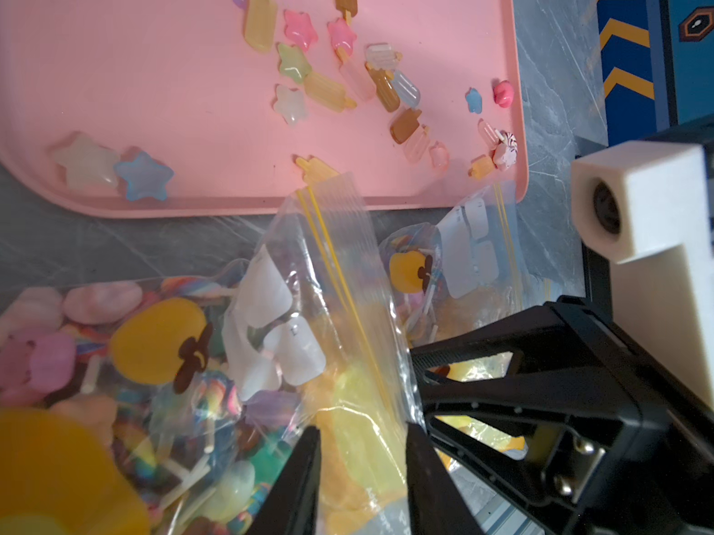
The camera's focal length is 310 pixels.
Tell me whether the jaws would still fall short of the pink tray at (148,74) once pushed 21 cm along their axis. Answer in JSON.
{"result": false}
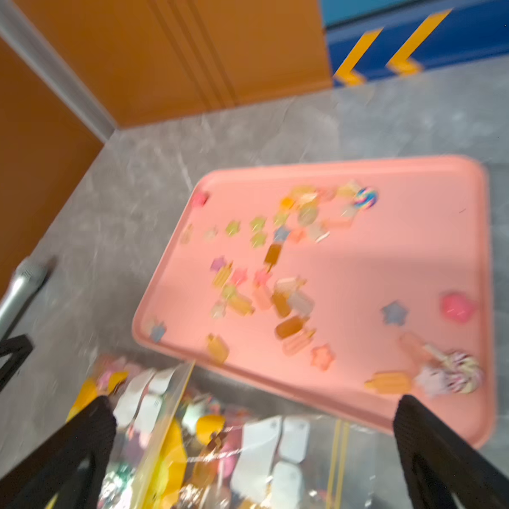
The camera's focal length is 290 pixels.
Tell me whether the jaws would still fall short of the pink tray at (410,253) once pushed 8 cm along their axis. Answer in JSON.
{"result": true}
